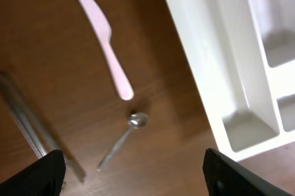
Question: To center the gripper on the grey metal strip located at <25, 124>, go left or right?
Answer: To line up with the grey metal strip located at <25, 124>, the gripper must shift left.

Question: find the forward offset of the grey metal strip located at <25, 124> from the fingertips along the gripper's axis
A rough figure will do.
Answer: The forward distance from the fingertips along the approach axis to the grey metal strip located at <25, 124> is 18 cm.

